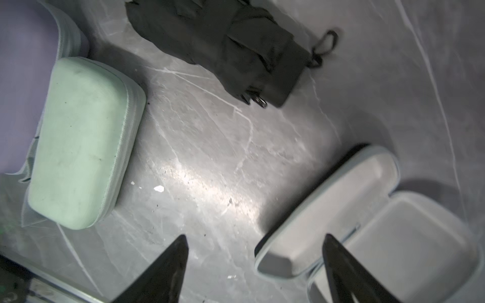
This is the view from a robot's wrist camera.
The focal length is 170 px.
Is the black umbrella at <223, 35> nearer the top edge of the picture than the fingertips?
Yes.
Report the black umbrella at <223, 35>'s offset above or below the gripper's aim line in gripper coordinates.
It's 0.10 m up.
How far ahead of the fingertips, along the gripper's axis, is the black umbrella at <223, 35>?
About 0.10 m, forward only.
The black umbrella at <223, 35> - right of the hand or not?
no
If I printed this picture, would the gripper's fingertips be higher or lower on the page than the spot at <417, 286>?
The gripper's fingertips are higher in the picture.
